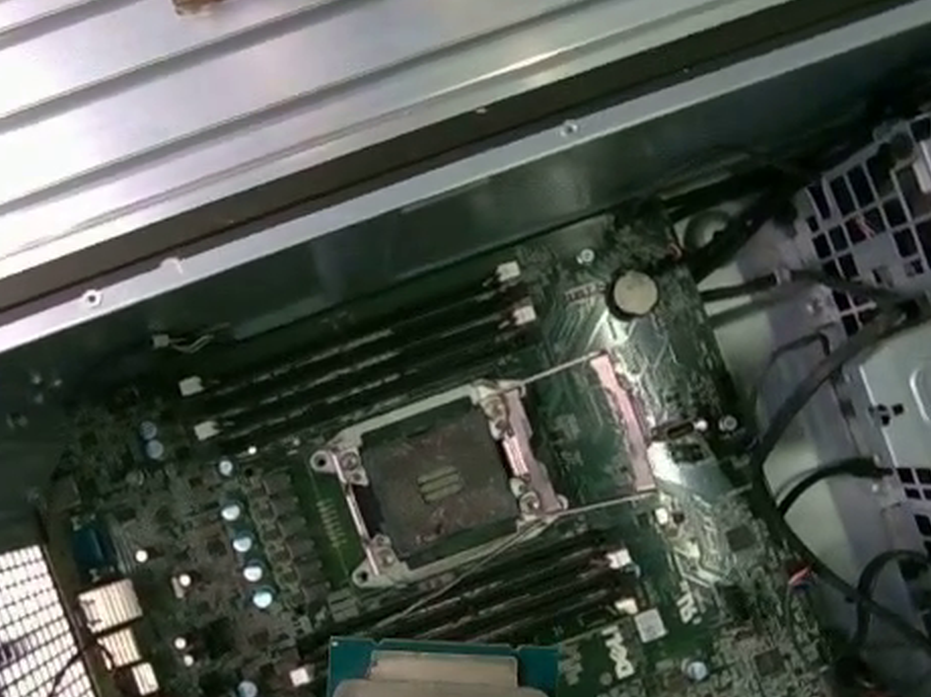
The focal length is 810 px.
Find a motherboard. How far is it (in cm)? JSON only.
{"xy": [487, 450], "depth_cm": 36.5}
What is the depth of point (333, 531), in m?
0.366
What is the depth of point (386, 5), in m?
0.392
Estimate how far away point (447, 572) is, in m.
0.366
